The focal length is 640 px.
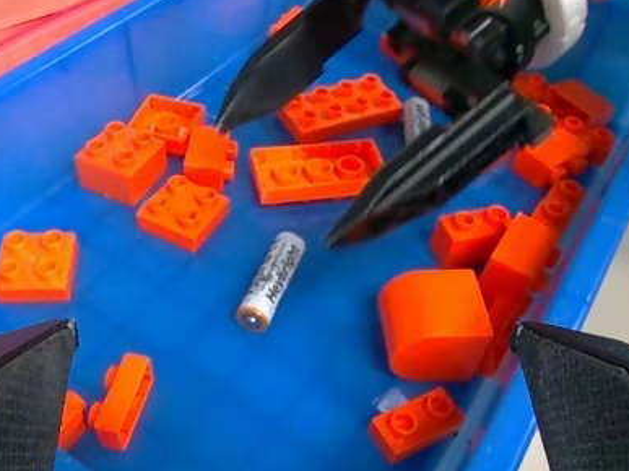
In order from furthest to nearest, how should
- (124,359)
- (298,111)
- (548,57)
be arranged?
(298,111) → (548,57) → (124,359)

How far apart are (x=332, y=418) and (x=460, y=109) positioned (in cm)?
12.0

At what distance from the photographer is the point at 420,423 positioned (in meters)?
0.221

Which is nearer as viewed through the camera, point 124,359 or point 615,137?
point 124,359

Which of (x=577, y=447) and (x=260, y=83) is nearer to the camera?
(x=577, y=447)

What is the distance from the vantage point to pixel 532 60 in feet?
0.817

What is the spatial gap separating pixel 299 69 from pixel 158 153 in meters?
0.074

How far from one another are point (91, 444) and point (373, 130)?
8.37 inches

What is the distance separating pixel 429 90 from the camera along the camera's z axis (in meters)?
0.256

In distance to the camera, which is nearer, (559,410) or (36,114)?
(559,410)

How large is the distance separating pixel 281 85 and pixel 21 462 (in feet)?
0.745

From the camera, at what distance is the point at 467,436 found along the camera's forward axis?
227mm

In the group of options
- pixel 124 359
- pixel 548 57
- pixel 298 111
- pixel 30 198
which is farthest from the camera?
pixel 298 111

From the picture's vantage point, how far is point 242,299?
0.812 feet

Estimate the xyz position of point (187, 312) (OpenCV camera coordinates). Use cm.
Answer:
(-5.1, 3.1, 25.3)

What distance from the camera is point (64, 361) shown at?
3.63 inches

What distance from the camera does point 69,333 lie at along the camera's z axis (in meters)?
0.095

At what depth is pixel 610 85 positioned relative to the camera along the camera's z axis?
37.0 centimetres

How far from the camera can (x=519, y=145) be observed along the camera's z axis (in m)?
0.224

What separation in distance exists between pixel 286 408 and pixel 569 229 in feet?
0.475

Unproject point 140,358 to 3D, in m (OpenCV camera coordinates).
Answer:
(-0.061, 0.043, 0.218)

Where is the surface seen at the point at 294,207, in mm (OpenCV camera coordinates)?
(-10, -13, 300)

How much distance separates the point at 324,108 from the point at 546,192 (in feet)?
0.381
